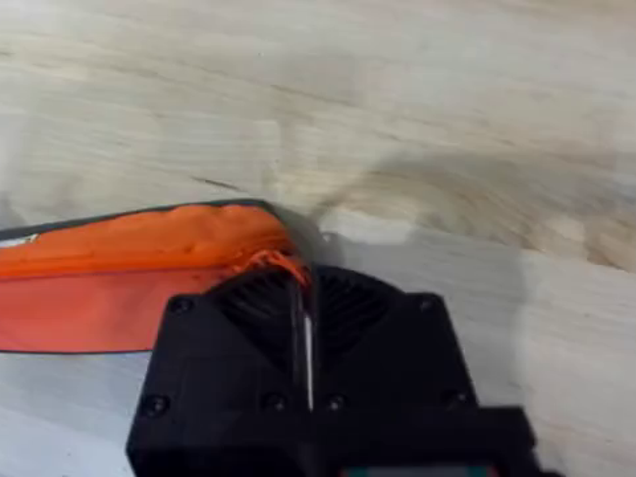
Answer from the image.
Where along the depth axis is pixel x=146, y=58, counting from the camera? It's 0.304 meters away.
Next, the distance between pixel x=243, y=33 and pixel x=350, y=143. Just about 0.096 meters.
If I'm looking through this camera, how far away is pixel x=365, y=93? 0.286 meters.
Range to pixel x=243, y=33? Estimated at 0.295 meters.
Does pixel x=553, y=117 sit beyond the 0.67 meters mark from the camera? nope
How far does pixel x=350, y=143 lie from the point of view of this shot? Pixel x=350, y=143 sits about 0.289 meters away.
